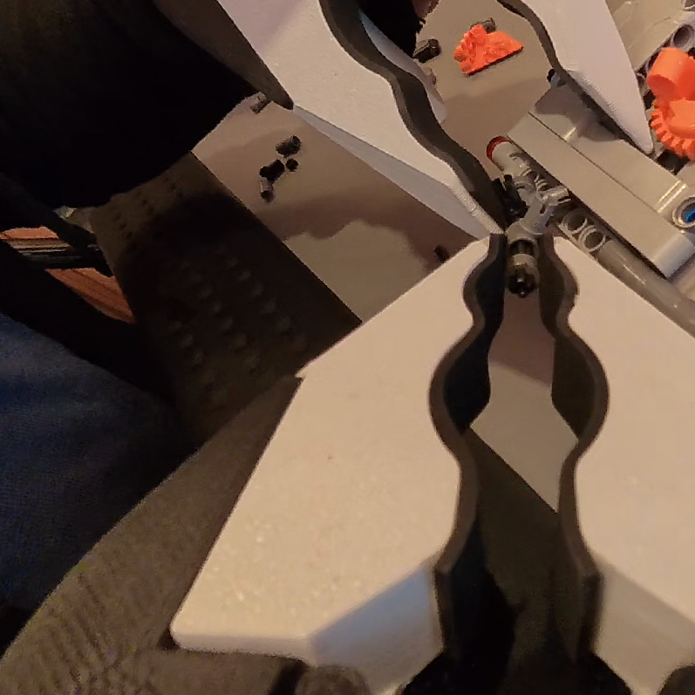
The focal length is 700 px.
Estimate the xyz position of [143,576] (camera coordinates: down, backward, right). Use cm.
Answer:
(2.2, -7.6, -1.8)

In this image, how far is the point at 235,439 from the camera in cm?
9.1

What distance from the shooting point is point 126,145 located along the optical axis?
0.402 m

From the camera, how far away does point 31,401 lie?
1.092ft

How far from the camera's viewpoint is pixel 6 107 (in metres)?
0.396

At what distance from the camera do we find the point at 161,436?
0.383 meters

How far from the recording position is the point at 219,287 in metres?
0.435

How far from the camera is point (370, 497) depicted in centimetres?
7.9

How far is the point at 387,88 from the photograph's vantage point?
158 mm

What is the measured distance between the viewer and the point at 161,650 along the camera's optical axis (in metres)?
0.070
